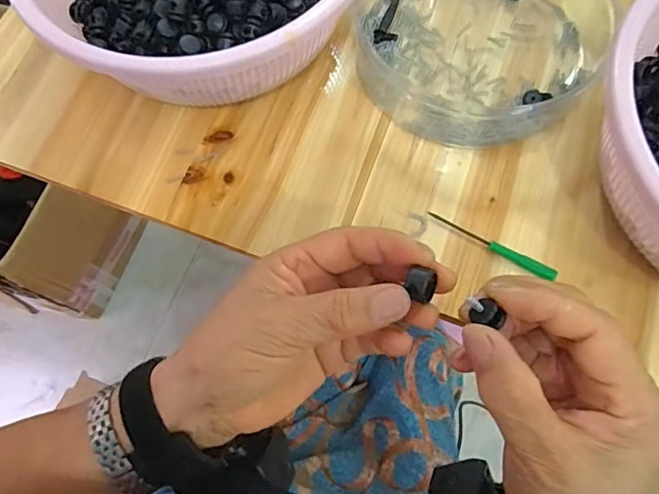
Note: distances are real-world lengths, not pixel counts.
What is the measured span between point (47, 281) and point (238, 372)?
787 millimetres

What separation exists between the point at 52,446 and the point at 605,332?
0.892 feet

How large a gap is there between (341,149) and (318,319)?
0.218m

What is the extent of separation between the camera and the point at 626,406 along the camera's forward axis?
203 millimetres

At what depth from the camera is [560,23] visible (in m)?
0.444

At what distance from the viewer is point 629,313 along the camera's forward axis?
1.191 ft

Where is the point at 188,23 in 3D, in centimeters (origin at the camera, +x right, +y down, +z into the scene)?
(-10.9, -17.3, 38.1)

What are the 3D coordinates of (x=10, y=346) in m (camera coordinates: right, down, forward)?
(-0.738, 0.231, 1.152)

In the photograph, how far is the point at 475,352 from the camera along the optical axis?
0.213 meters

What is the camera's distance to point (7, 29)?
45.8 cm

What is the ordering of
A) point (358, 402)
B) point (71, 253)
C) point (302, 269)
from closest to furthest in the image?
point (302, 269) → point (358, 402) → point (71, 253)

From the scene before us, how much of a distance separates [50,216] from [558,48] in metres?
0.776

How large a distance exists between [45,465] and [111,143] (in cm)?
26.0

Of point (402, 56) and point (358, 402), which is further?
point (358, 402)

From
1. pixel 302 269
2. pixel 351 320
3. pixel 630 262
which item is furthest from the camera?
pixel 630 262

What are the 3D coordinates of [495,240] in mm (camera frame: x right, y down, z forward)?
(123, -5, 383)

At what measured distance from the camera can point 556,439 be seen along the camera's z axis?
20.3 centimetres

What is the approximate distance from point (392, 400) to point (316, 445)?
10.3 cm

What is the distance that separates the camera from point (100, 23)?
39.6cm

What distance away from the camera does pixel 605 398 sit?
0.207 meters

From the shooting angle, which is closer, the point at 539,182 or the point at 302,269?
the point at 302,269

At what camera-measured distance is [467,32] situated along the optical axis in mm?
445

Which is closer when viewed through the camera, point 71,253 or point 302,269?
point 302,269
